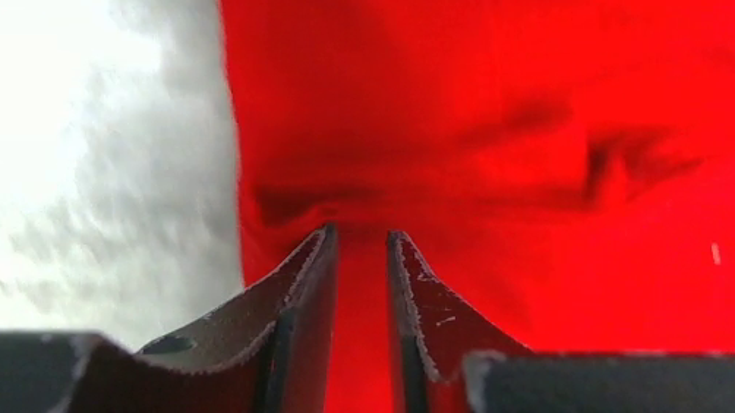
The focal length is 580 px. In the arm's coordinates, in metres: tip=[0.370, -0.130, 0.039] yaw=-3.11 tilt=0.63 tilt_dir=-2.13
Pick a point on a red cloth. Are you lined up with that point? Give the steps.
Red cloth: pixel (523, 44)
Where the gripper would land if lowered straight down: (339, 213)
Error right in the picture ≈ 0.055 m
Error up in the picture ≈ 0.045 m
Picture right, in the arm's axes = (cos(yaw), sin(yaw)) = (cos(-3.11), sin(-3.11)) = (-1.000, -0.032)
Picture up, in the arm's axes = (-sin(yaw), cos(yaw)) = (0.032, -1.000)
Move = error right × picture right + error up × picture up = 0.055 × (-1.000, -0.032) + 0.045 × (0.032, -1.000) = (-0.054, -0.047) m
Target = tip + move = (0.370, -0.130) + (-0.054, -0.047) = (0.316, -0.177) m
Distance to move = √((-0.054)² + (-0.047)²) = 0.072 m
Lined up (within 0.02 m)? 0.072 ≥ 0.02, so no
